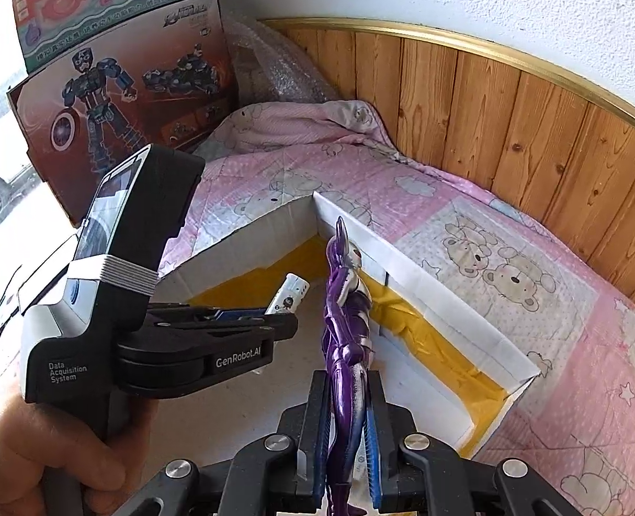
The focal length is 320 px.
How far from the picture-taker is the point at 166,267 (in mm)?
403

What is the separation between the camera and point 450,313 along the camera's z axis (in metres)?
0.19

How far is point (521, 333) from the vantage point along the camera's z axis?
287mm

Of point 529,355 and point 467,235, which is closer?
point 529,355

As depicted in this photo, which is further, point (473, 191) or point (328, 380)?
point (473, 191)

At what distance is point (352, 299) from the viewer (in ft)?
0.41

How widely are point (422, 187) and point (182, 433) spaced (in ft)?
1.48

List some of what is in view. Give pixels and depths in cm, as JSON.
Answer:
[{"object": "bubble-wrap roll", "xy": [283, 68], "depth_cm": 52.3}, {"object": "pink teddy-bear quilt", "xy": [580, 361], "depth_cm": 25.1}, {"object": "wooden headboard", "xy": [554, 141], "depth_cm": 30.7}]

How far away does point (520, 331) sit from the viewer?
0.29 metres

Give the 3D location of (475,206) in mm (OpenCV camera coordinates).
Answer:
(227, -80, 426)

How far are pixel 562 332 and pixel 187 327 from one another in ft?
1.21

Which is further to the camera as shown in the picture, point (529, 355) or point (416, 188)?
point (416, 188)

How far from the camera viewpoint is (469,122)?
1.297ft

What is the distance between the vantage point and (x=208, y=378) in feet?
0.40

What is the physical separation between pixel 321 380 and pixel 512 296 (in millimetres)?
308

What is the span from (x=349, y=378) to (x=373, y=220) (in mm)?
337

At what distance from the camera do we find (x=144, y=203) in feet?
0.37

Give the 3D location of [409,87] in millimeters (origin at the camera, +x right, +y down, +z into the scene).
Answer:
(135, -268, 433)
